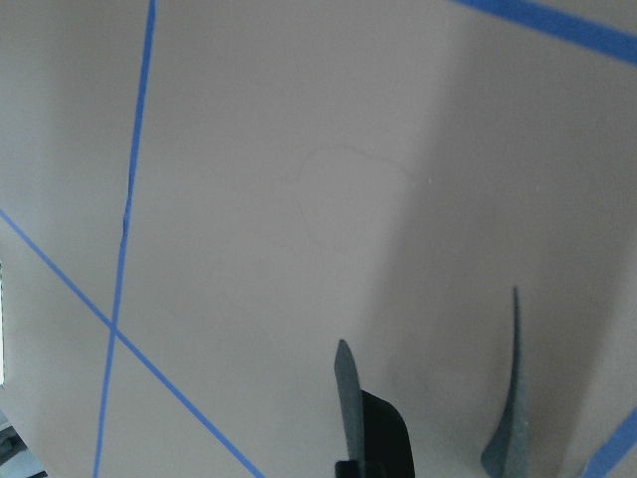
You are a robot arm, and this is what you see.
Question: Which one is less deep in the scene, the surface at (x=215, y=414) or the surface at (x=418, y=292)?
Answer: surface at (x=418, y=292)

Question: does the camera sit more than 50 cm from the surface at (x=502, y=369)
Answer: no

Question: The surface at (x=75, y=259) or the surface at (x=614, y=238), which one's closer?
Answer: surface at (x=614, y=238)

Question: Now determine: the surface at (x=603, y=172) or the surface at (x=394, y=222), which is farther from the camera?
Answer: surface at (x=394, y=222)

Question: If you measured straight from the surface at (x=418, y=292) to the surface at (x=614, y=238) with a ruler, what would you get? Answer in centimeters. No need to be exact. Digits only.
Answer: 10

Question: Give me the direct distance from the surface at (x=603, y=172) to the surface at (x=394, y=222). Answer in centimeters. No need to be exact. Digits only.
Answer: 11

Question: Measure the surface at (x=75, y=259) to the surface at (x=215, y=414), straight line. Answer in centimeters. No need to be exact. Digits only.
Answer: 24

